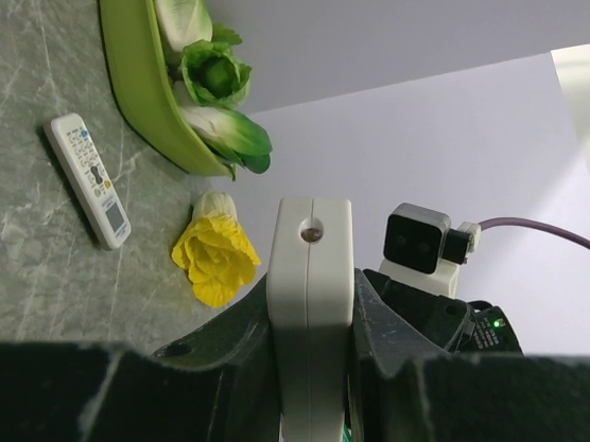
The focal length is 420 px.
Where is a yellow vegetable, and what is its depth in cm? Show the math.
Position in the image: (217, 253)
Endpoints: (193, 212), (235, 295)
Span in the image = √((235 - 193)² + (295 - 212)²) = 93 px
Real span ≈ 15.8 cm
Distance from the camera = focal length · real span / span in the image = 420 · 15.8 / 93 = 71.4 cm
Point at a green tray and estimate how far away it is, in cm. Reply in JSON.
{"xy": [132, 73], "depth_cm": 51.3}
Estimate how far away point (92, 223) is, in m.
0.395
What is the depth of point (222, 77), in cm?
52.8
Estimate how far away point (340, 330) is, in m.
0.104
